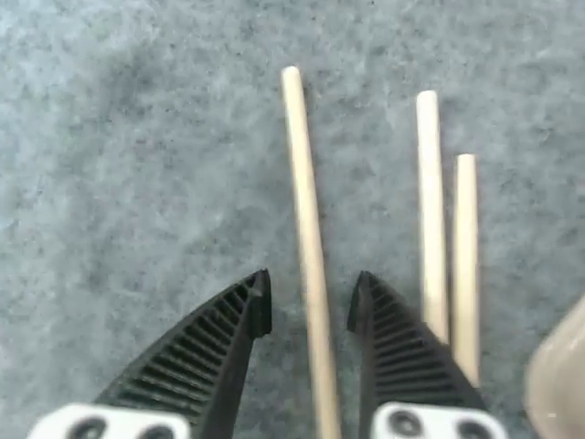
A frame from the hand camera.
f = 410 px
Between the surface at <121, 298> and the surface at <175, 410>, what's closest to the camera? The surface at <175, 410>.
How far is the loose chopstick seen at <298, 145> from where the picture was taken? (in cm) Roughly 15.4 cm.
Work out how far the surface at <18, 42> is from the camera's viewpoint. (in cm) Roughly 18.8 cm.
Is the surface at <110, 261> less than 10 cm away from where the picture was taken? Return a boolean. False
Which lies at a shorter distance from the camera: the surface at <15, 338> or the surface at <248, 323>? The surface at <248, 323>.
